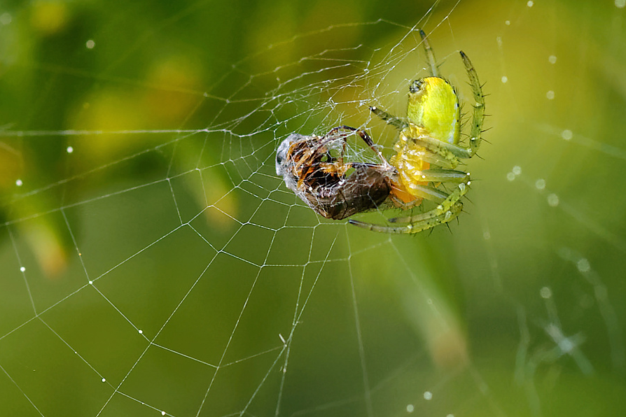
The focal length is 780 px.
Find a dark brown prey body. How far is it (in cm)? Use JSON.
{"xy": [332, 174], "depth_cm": 4.8}
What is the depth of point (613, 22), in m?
0.051
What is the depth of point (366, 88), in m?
0.049
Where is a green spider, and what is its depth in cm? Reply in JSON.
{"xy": [430, 149], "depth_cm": 4.5}
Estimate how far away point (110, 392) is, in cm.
5.3
